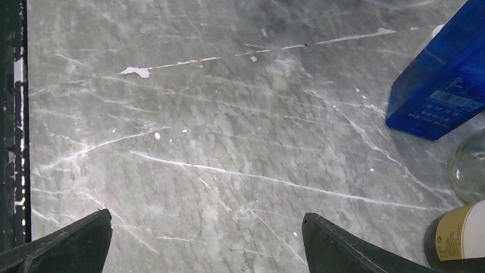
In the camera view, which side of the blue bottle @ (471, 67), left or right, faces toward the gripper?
Left
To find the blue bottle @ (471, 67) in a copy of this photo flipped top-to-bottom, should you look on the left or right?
Right
